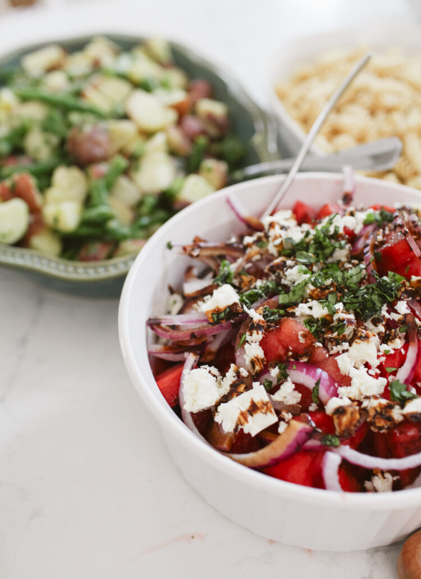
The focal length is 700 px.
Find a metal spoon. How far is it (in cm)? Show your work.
Location: (334, 161)
Opposite edges: (232, 173), (401, 150)
Span in pixels = sqrt((401 - 232)**2 + (173 - 150)**2) = 171 px
True span ~ 13.9 cm
Distance = focal length * true span / span in pixels = 700 * 13.9 / 171 = 56.9 cm
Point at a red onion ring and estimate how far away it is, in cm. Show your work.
Location: (277, 447)
Opposite edges: (241, 464), (311, 429)
Span in pixels = sqrt((311 - 241)**2 + (464 - 429)**2) = 78 px
True span ~ 4.4 cm
Distance = focal length * true span / span in pixels = 700 * 4.4 / 78 = 39.5 cm
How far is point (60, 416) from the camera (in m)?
0.52
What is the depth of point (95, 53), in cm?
75.1
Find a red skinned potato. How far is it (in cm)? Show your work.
Location: (88, 145)
Opposite edges: (67, 143), (109, 146)
Span in pixels = sqrt((109 - 67)**2 + (146 - 143)**2) = 42 px
True span ~ 3.8 cm
Distance = focal length * true span / span in pixels = 700 * 3.8 / 42 = 63.3 cm
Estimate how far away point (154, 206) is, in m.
0.63
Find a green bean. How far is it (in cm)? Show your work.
Location: (58, 100)
Opposite edges: (13, 89), (106, 114)
Span in pixels = sqrt((106 - 13)**2 + (114 - 89)**2) = 96 px
True span ~ 9.4 cm
Distance = focal length * true span / span in pixels = 700 * 9.4 / 96 = 68.5 cm
